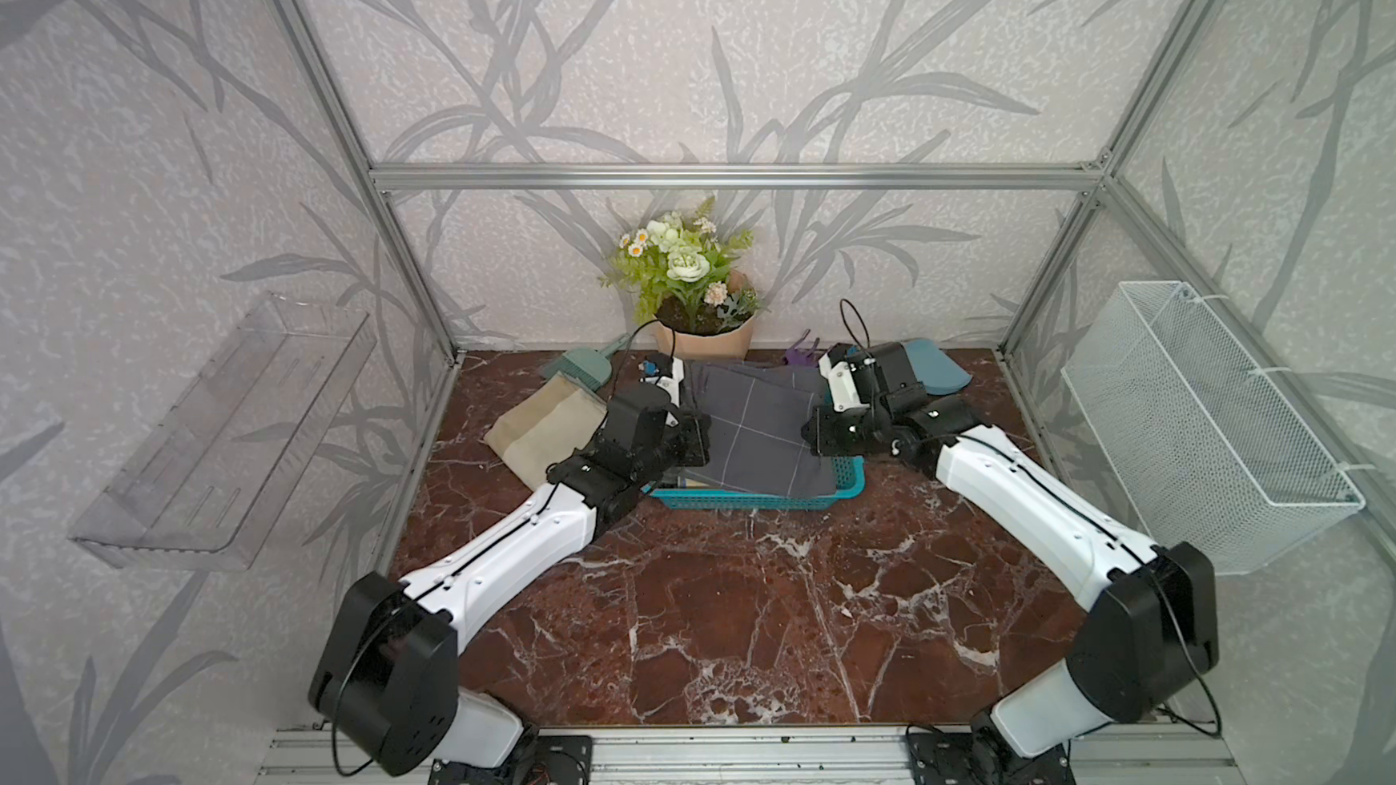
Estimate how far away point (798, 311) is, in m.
1.22
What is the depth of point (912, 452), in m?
0.60
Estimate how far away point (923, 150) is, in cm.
96.2
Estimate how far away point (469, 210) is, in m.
1.03
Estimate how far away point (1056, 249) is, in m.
1.08
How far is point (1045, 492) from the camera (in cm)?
50.2
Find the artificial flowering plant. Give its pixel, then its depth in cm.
(677, 268), 91.3 cm
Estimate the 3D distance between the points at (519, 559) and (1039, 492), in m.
0.45
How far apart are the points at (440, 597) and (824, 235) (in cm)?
88.1
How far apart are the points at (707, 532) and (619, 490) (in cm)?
39.3
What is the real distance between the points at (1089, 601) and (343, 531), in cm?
99.6
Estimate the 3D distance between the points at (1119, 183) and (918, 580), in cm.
70.8
